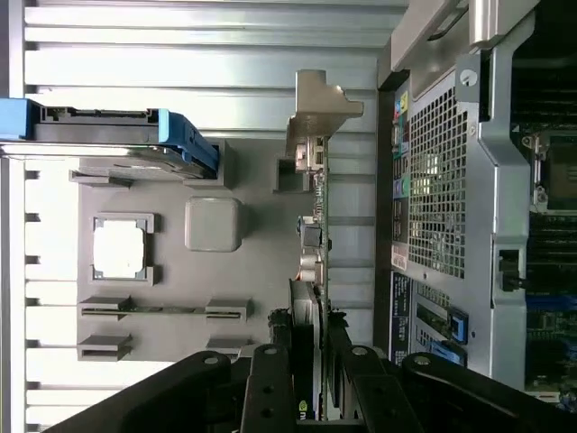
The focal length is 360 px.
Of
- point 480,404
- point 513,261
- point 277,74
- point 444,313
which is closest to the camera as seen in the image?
point 480,404

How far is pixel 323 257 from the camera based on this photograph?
0.148 metres

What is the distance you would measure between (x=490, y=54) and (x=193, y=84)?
0.811 ft

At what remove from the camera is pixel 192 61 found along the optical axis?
32.9cm

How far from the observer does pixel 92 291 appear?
323mm

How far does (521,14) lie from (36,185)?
39.2 cm

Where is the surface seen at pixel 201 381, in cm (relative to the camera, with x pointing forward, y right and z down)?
(9.2, -2.2, 4.2)

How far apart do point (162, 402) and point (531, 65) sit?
0.380 metres

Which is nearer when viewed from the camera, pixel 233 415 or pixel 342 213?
pixel 233 415

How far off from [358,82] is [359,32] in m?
0.047

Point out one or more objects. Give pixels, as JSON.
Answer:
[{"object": "graphics card", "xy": [316, 225]}]

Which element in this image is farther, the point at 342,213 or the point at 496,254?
the point at 342,213

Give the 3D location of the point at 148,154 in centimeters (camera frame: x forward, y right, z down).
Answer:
(18.4, -7.3, -3.5)

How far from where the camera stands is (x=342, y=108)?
0.119 m

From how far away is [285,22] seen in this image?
0.328m

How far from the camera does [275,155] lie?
32.4cm

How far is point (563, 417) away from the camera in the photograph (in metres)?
0.075

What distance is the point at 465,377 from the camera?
3.64 inches
